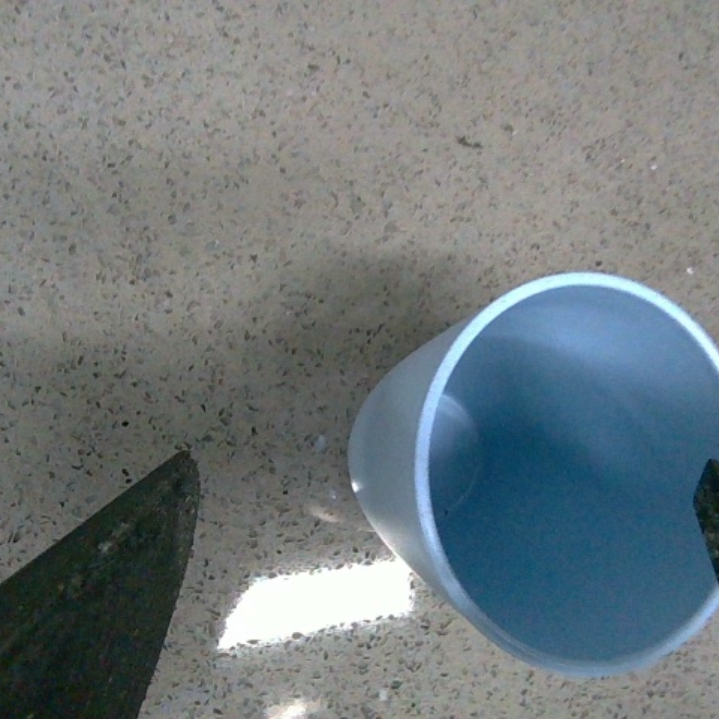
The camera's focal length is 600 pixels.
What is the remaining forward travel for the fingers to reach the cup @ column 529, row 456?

roughly 0.072 m

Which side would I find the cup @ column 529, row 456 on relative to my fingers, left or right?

right

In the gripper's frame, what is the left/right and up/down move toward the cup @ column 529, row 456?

right by 0.039 m, down by 0.050 m

